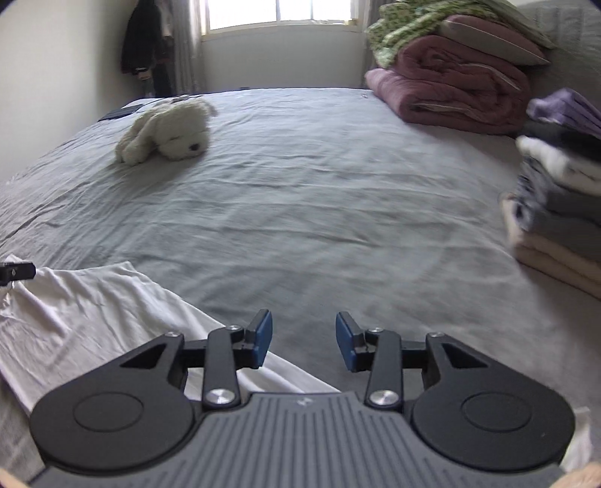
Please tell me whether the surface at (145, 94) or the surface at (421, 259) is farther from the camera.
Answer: The surface at (145, 94) is farther.
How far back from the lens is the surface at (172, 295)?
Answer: Around 0.230 m.
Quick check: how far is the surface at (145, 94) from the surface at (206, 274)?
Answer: 2.648 m or so.
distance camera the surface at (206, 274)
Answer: Close to 0.257 m.
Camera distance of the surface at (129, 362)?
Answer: Approximately 0.063 m.
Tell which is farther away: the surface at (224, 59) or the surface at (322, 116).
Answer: The surface at (224, 59) is the more distant one.
